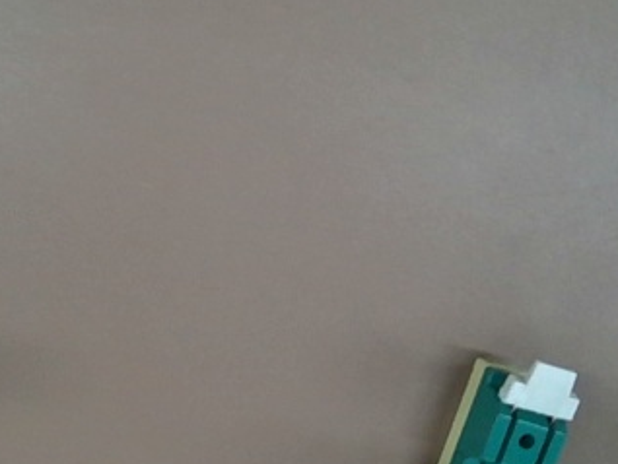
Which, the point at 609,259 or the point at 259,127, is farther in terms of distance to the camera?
the point at 609,259

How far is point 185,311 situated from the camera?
0.429 meters

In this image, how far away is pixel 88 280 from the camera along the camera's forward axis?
41.9 centimetres

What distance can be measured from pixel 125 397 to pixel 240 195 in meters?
0.136

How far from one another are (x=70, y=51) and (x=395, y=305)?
23.4 cm

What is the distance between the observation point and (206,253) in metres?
0.429

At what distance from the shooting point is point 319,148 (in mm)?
434

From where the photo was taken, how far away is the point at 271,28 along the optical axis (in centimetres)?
42.5

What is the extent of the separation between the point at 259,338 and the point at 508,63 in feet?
0.688

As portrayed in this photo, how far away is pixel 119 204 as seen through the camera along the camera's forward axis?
419 mm

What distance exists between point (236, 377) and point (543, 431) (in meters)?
0.170

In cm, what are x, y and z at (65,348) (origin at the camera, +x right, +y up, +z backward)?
(-14.1, -6.8, -42.0)

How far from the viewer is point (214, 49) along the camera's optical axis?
0.421m

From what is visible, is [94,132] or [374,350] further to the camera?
[374,350]

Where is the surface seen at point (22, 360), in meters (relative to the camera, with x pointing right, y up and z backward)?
(-0.166, -0.074, -0.417)

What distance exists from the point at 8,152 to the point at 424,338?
0.262 m

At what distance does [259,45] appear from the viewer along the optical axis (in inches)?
16.70

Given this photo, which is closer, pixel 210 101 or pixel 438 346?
pixel 210 101

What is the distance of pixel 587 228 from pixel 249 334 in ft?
0.676

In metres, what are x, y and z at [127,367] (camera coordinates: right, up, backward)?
(-0.106, -0.079, -0.426)

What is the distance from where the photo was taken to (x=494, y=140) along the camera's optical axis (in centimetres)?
44.9
